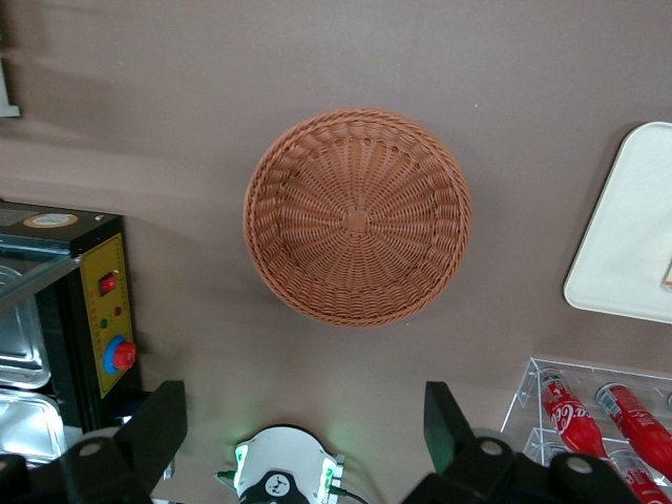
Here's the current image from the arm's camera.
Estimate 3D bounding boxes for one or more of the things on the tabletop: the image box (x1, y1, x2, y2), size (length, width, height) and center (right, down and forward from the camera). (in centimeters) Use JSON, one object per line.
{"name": "brown wicker basket", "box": [244, 108, 471, 327], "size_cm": [28.3, 28.2, 5.3], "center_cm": [2.7, -4.1, 55.3]}

